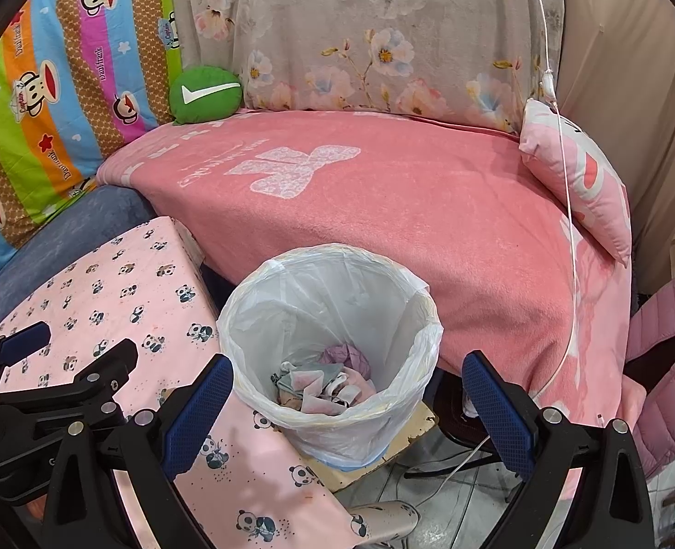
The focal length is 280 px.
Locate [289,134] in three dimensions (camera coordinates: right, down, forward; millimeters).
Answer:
(-138, -394, 728)

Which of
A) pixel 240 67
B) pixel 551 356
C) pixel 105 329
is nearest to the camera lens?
pixel 551 356

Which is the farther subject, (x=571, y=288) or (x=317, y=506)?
(x=571, y=288)

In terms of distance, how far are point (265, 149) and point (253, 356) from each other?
0.51 m

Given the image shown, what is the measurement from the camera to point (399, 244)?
0.37 m

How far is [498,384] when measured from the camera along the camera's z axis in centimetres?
8.1

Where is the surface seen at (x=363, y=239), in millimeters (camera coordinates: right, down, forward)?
(36, -48, 383)

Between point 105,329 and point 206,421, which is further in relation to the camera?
point 105,329

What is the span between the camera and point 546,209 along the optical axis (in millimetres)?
428

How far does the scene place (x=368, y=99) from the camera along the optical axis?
33.89 inches

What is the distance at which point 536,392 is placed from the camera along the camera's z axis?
297 millimetres

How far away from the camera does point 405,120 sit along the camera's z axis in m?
0.80

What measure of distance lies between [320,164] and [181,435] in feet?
1.82

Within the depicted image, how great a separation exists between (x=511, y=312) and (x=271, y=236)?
1.233 feet

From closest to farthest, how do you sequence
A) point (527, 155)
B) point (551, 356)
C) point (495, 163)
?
point (551, 356)
point (527, 155)
point (495, 163)

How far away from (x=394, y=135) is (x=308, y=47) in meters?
0.53

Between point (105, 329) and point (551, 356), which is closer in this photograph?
point (551, 356)

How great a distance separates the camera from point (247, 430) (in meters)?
0.23

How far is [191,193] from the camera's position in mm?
520

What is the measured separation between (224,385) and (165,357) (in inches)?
9.70

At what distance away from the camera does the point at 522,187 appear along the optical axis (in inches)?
18.57

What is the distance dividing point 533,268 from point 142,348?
523 mm

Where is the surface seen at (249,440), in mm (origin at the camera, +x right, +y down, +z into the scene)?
(-82, 152, 222)
